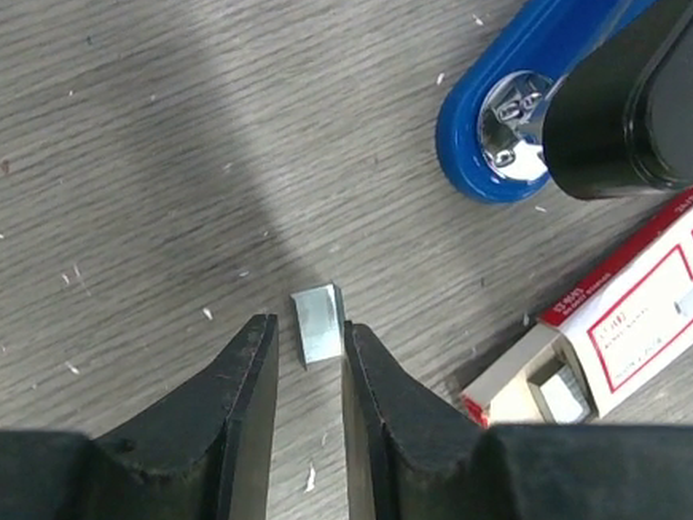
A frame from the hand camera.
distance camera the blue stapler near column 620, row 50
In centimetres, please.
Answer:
12.7 centimeters
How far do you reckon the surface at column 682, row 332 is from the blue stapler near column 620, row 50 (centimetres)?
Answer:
10.6 centimeters
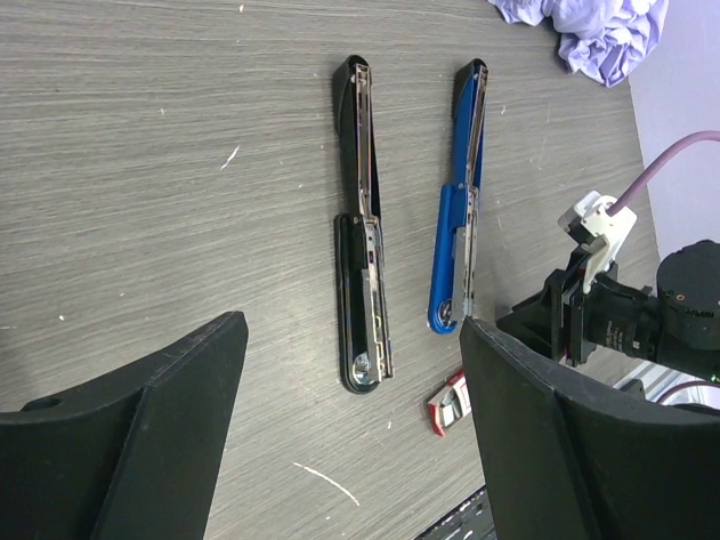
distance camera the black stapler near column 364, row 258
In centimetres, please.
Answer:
37.3 centimeters
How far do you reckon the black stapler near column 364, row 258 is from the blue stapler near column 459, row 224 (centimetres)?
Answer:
12.4 centimeters
